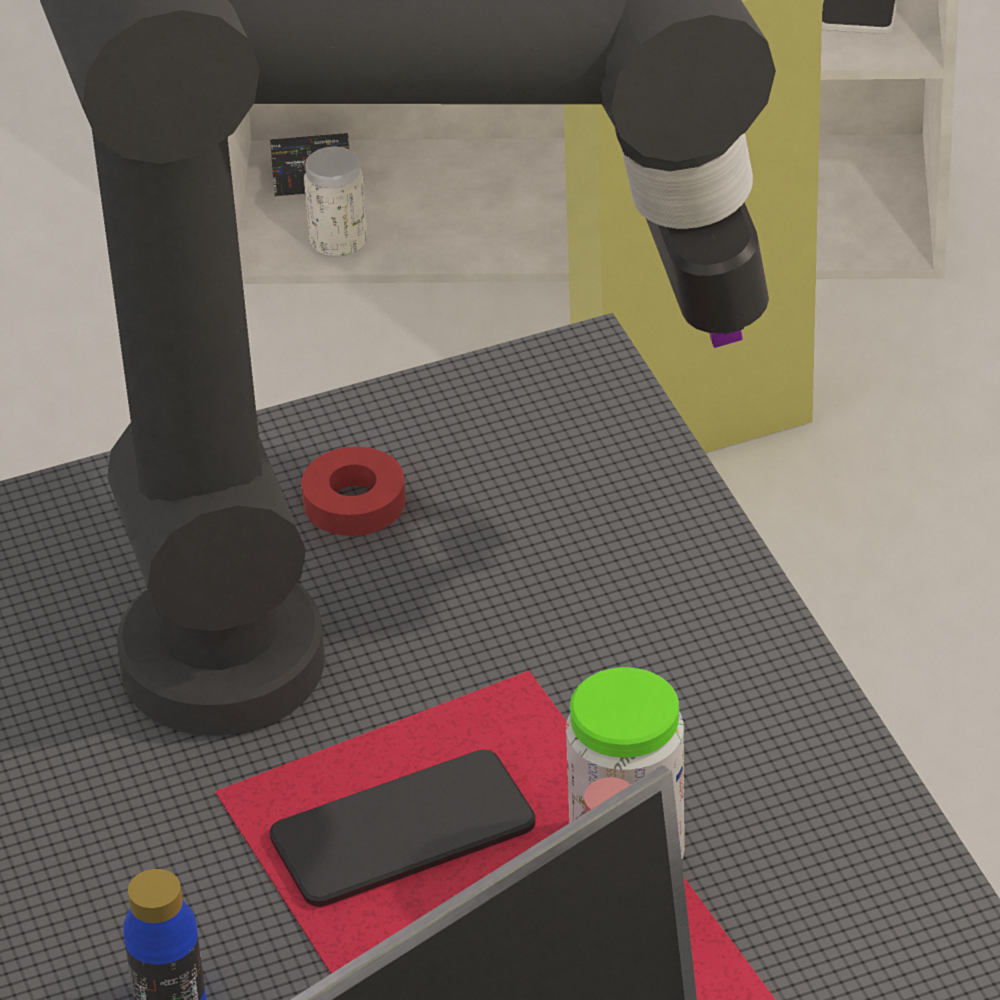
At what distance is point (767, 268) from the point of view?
12.324 feet

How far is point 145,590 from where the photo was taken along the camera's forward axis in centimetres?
246.8

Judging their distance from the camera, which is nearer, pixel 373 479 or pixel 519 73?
pixel 519 73

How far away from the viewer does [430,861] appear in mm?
2316

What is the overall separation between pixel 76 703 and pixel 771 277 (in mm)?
1472

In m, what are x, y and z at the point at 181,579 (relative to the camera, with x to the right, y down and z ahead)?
(-0.194, 0.048, 2.327)

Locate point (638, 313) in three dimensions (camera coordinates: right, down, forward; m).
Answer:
(0.135, -0.182, 3.730)

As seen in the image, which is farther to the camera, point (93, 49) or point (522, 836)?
point (522, 836)

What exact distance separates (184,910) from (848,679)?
1.586ft

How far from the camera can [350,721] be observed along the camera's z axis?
7.939 feet

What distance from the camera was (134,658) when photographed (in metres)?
2.419

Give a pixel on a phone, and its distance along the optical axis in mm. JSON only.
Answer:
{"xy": [401, 827], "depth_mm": 2336}

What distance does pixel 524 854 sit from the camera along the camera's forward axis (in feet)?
6.624

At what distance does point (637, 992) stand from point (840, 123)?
2.261 metres

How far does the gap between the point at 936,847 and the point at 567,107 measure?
145.5 centimetres

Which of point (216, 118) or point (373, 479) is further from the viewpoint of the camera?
point (373, 479)

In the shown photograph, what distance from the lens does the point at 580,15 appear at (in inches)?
85.62

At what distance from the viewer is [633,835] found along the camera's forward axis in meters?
2.062
